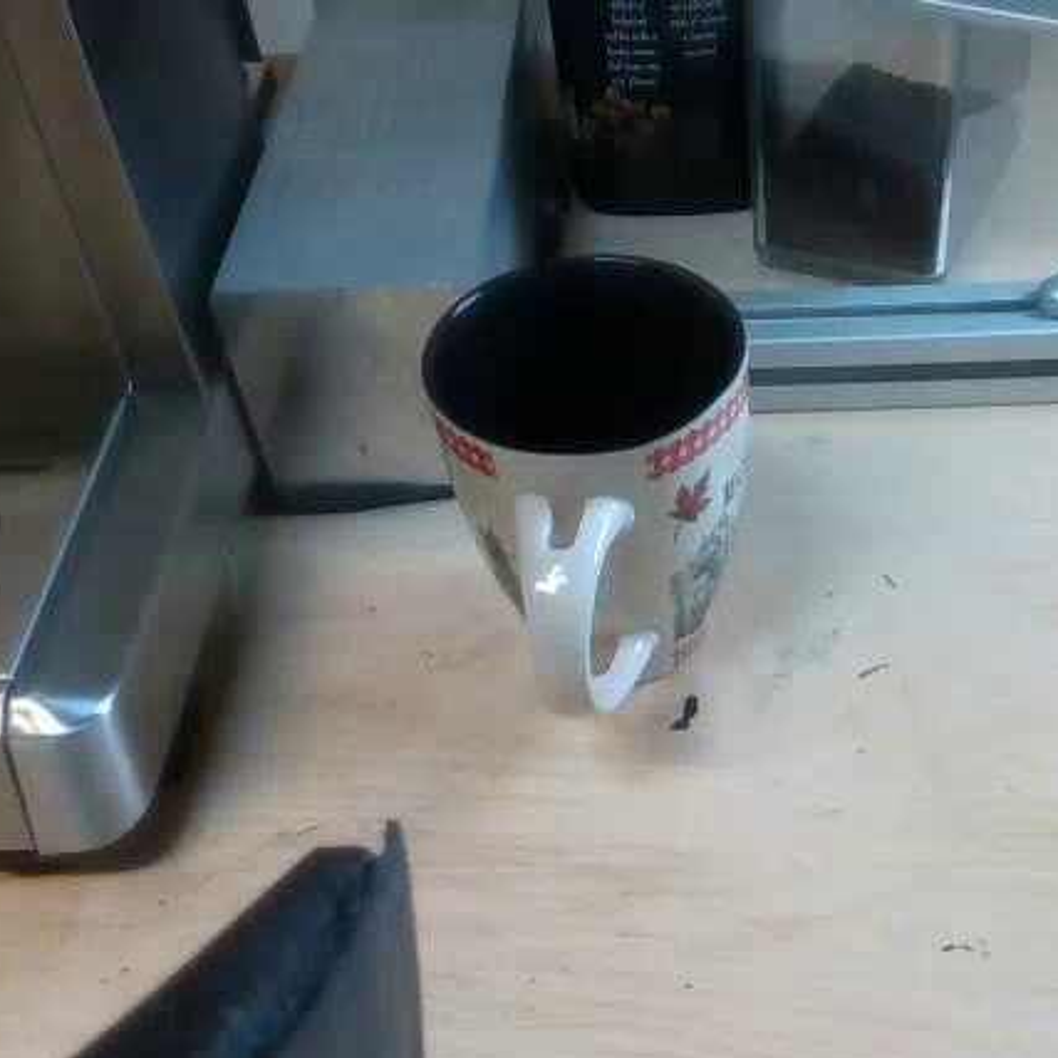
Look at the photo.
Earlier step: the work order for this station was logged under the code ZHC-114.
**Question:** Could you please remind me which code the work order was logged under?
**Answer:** ZHC-114

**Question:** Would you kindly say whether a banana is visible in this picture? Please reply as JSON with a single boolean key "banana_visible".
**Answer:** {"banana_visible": false}

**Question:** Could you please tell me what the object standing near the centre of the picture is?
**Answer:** A patterned mug

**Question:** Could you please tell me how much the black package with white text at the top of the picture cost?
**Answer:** Can't tell from the photo

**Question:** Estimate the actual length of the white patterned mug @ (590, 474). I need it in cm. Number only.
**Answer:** 12

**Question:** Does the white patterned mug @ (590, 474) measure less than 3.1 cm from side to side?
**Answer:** No.

